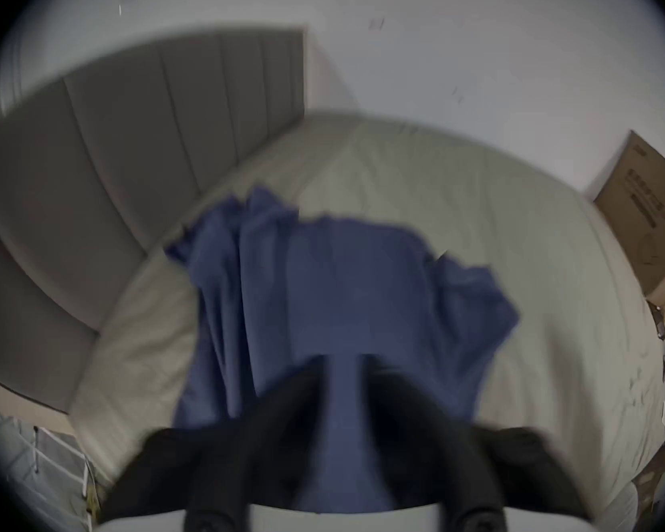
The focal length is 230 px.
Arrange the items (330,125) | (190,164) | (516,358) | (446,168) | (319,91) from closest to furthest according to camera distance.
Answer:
(516,358) → (190,164) → (446,168) → (330,125) → (319,91)

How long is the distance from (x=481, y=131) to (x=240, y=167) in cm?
87.9

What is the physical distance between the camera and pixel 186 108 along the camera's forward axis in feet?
0.857

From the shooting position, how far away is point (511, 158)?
22.79 inches

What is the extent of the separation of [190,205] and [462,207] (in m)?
0.505

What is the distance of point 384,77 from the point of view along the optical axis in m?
0.635

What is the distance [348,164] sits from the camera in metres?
0.425

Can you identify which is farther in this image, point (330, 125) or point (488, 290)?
point (330, 125)

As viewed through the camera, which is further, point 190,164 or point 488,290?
point 190,164

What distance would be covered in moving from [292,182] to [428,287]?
285 mm

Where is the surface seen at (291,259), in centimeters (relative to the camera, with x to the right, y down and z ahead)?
(-4.6, -0.7, 25.7)

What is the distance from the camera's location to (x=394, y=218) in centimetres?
33.5

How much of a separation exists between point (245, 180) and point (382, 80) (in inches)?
26.89

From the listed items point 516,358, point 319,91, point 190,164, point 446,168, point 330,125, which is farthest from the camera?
point 319,91

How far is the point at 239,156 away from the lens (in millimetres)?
446

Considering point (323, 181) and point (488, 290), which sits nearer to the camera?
point (488, 290)

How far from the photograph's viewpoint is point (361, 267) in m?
0.258

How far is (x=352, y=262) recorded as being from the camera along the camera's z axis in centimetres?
26.1

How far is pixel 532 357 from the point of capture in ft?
0.684

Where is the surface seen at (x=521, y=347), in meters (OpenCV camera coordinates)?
(0.247, 0.109, 0.218)

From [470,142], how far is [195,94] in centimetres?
77.7

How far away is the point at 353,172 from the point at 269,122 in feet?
0.995

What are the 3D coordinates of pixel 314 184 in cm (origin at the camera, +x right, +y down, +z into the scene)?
(-3.2, -14.0, 37.8)
